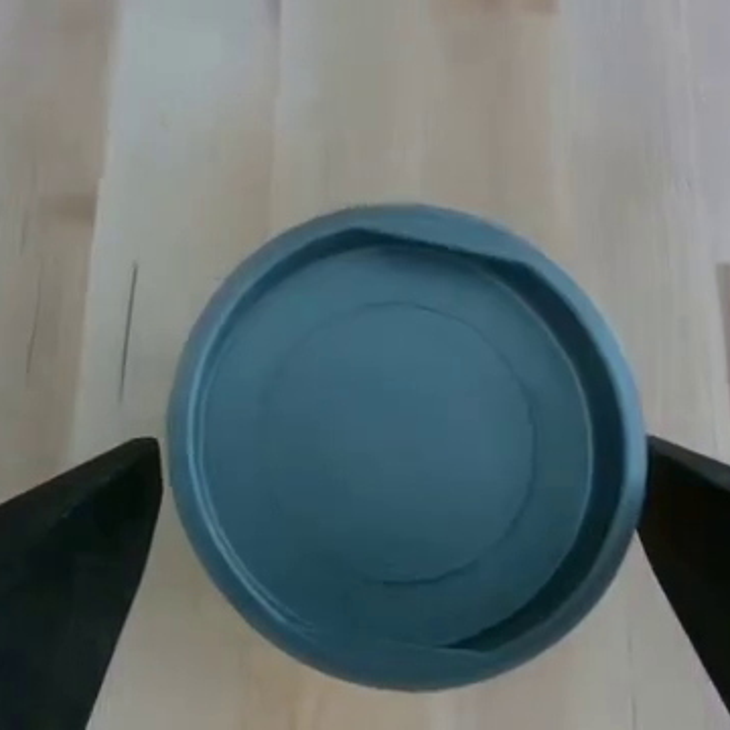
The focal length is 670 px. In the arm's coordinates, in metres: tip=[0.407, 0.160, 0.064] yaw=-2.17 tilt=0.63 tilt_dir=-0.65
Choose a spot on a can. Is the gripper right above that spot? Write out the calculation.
Can: pixel (408, 451)
Where the gripper would land: (409, 478)
Gap right in the picture ≈ -0.003 m
Gap up in the picture ≈ 0.002 m
Picture right, in the arm's axes = (cos(yaw), sin(yaw)) = (cos(-2.17), sin(-2.17)) = (-0.564, -0.826)
Picture up, in the arm's axes = (-sin(yaw), cos(yaw)) = (0.826, -0.564)
Move = gap right · picture right + gap up · picture up = -0.003 · (-0.564, -0.826) + 0.002 · (0.826, -0.564) = (0.003, 0.001) m
Target = tip + move = (0.407, 0.160) + (0.003, 0.001) = (0.410, 0.161) m
Distance to move = √(0.003² + 0.001²) = 0.003 m
Lined up (within 0.02 m)? 0.003 < 0.02, so yes
